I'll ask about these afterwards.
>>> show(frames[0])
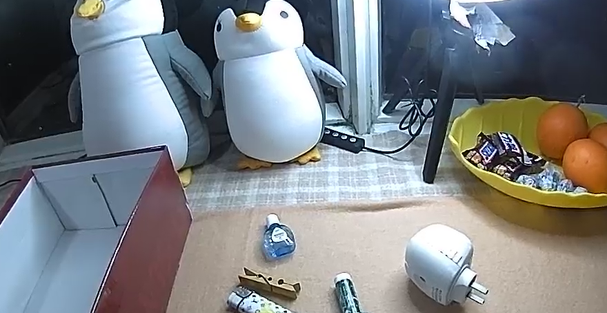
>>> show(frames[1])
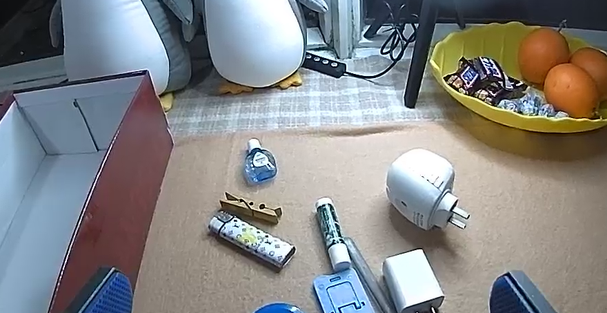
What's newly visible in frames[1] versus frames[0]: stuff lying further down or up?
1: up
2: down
2
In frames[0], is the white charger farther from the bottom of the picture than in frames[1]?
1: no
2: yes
1
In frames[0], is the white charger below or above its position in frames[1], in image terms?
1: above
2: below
2
